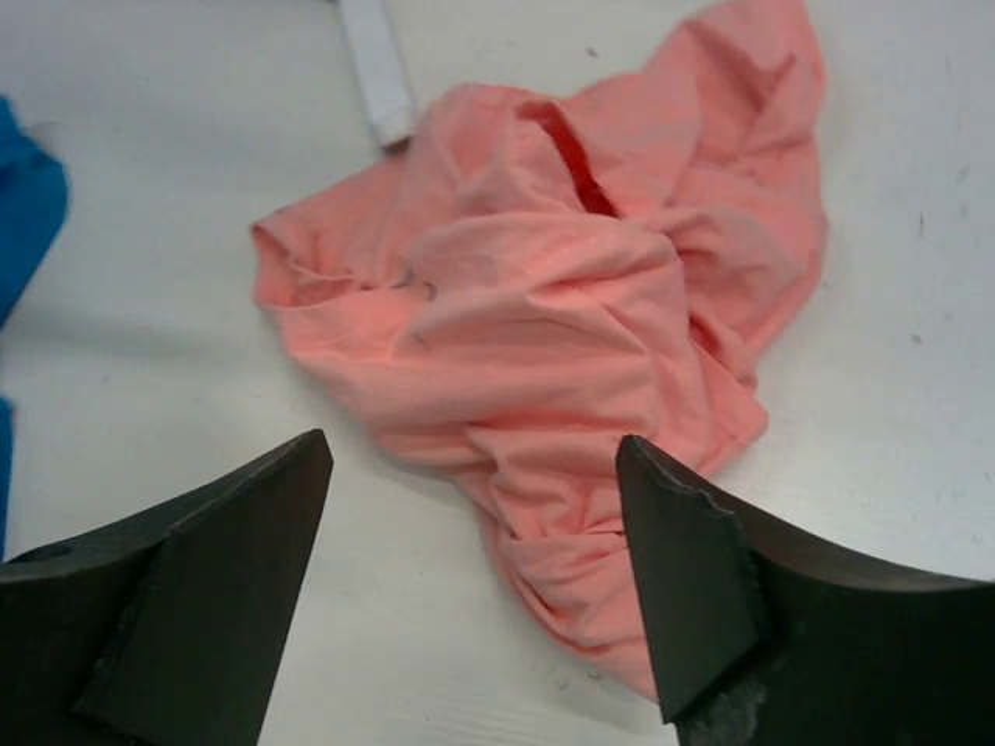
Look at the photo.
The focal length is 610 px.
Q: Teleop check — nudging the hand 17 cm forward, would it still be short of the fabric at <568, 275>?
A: no
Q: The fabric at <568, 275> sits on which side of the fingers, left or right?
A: right
